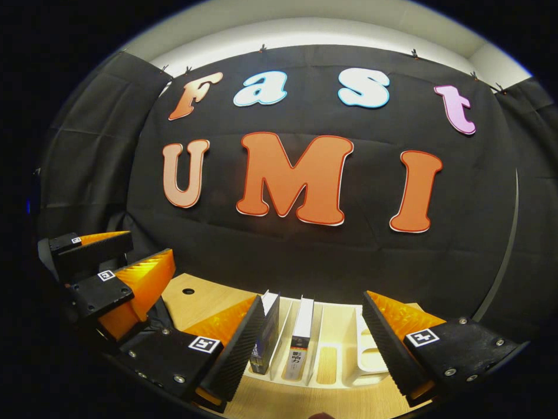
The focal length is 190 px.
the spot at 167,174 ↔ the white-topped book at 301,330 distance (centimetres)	82.1
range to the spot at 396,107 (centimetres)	47.2
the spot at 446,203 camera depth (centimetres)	47.4
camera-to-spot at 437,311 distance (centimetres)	52.4
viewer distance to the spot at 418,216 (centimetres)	50.8
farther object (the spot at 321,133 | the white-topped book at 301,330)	spot at 321,133
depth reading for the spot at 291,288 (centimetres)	68.1
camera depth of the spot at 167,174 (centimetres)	72.9
